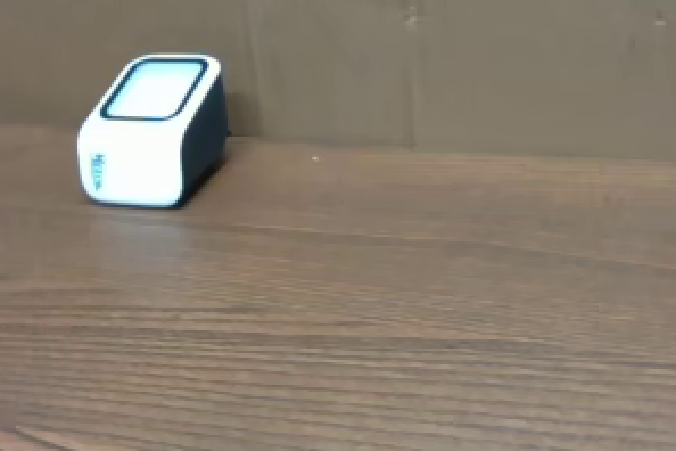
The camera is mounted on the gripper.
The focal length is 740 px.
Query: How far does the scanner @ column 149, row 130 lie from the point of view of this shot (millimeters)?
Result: 557 mm
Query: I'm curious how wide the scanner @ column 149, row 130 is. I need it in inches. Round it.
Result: 5 in
